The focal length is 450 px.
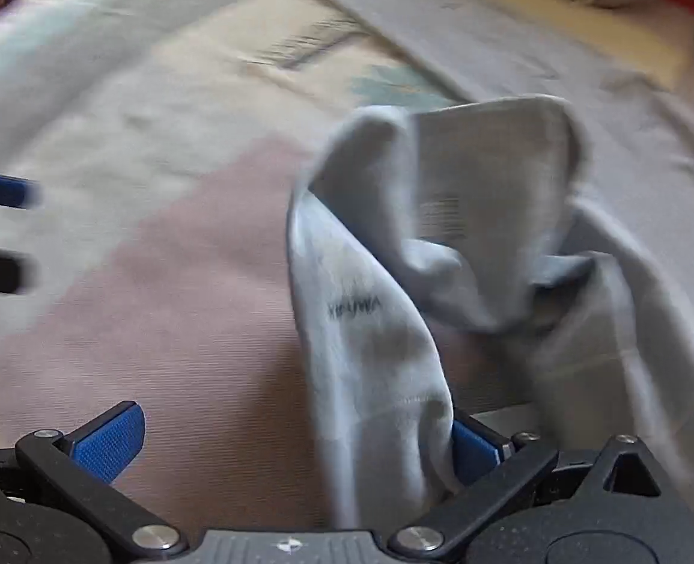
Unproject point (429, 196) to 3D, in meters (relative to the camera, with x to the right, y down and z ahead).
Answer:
(0.030, -0.031, 0.158)

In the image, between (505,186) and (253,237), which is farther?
(253,237)

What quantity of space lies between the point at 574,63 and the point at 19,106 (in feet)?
1.632

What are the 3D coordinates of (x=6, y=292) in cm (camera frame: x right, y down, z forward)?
(-14.6, 0.3, 15.2)

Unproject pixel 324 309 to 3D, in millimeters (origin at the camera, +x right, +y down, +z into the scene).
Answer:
(-6, 7, 117)

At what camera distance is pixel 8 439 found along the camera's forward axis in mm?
169

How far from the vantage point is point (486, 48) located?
296mm

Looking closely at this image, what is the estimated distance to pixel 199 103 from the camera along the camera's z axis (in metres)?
0.281

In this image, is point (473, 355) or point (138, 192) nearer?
point (473, 355)

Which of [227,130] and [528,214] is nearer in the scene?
[528,214]

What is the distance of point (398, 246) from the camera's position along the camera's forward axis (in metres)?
0.138

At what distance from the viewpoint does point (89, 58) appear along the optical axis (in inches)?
13.74

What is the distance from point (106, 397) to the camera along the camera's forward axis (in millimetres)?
178

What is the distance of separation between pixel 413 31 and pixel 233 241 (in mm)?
228

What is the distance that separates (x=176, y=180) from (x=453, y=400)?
191mm

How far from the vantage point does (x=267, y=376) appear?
0.180 m

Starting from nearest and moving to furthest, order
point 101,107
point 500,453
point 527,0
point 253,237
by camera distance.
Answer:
point 500,453 < point 253,237 < point 101,107 < point 527,0

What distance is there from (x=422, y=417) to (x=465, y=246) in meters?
0.067

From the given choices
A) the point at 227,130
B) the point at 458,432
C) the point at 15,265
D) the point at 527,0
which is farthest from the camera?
the point at 527,0

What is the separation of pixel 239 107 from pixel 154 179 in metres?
0.075

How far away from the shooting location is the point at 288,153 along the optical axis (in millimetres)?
248

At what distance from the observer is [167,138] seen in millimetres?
264

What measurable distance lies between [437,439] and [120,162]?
0.254 metres
